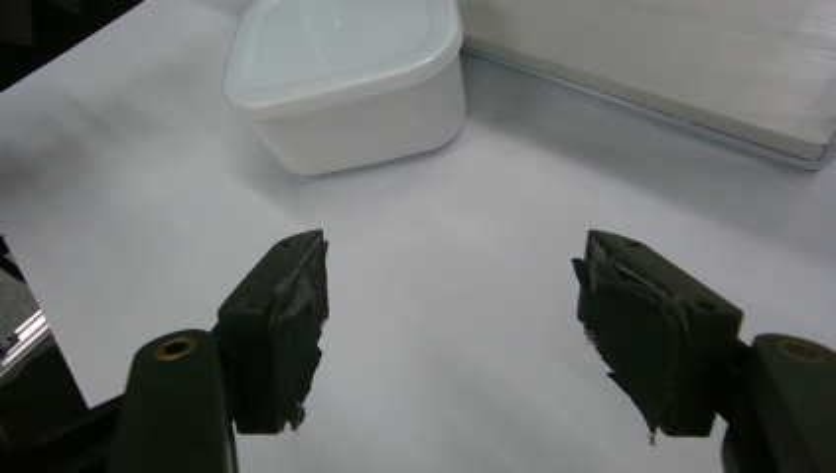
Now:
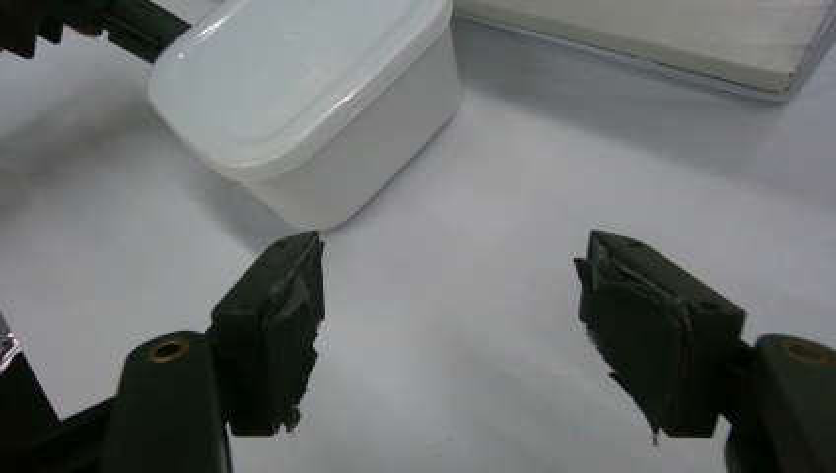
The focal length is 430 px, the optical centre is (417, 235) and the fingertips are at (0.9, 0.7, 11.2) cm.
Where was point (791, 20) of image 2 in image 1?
[824, 94]
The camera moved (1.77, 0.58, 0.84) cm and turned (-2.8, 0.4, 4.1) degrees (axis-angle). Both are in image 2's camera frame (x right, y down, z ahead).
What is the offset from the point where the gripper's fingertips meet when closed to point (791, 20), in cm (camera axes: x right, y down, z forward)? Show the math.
Match in image 1: (824, 94)
Lens distortion: small
With the camera's turn undone = (824, 94) rotated by (2.8, -0.4, -4.1) degrees = (814, 42)
Shift in x = 814 − 791 = 23 px
Pixels from centre = 814 − 417 = 397 px
Depth = (focal length × move right − pixels from centre × move ahead) ÷ shift = (430 × 1.77 − 397 × 0.84) ÷ 23 = (761.1 − 333.48) ÷ 23 = 427.62 ÷ 23 = 18.6 cm
Right of the camera ≈ 16.3 cm
Down from the camera ≈ -9.4 cm
From the fingertips = (right, down, depth) − fingertips = (16.3, -9.4, 18.6) − (0.9, 0.7, 11.2) = (15.4, -10.1, 7.4) cm
If I closed now, would that point be between the fingertips? no
